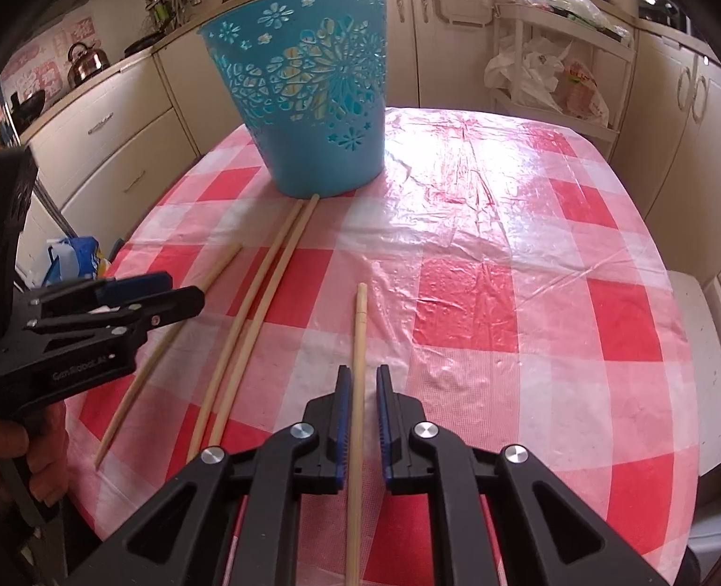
nearer of the spot at [259, 182] and the table at [504, 282] = The table at [504, 282]
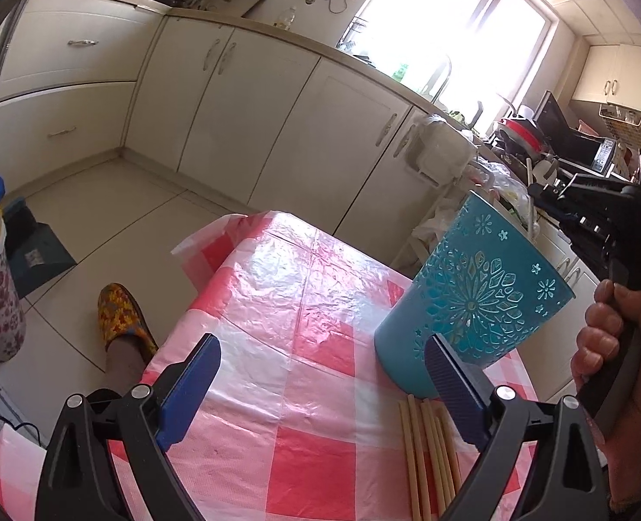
nearer of the teal utensil holder at [475, 302] and the checked counter at [280, 284] = The teal utensil holder
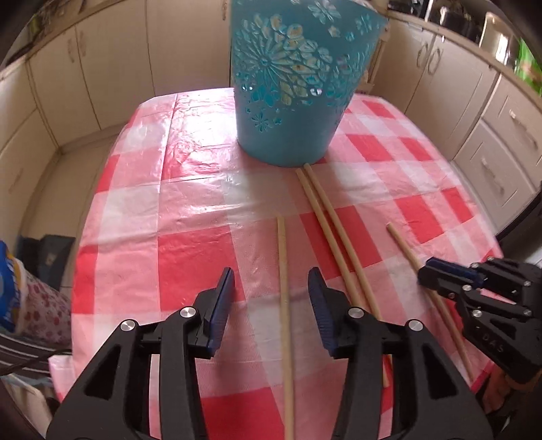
nearer of the blue basket at [291, 88] and the spot at [385, 177] = The blue basket at [291, 88]
